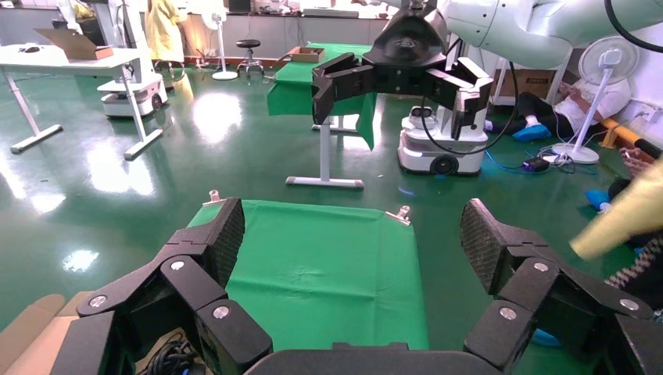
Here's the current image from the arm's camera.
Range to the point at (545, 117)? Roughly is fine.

Looking through the camera, the point at (545, 117) is about 2.99 metres away.

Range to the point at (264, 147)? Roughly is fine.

Looking through the camera, the point at (264, 147) is about 2.94 metres away.

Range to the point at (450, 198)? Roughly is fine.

Looking through the camera, the point at (450, 198) is about 2.27 metres away.

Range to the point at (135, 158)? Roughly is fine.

Looking through the camera, the point at (135, 158) is about 2.77 metres away.

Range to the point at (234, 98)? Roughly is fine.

Looking through the camera, the point at (234, 98) is about 3.95 metres away.

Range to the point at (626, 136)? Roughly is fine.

Looking through the camera, the point at (626, 136) is about 2.78 metres away.

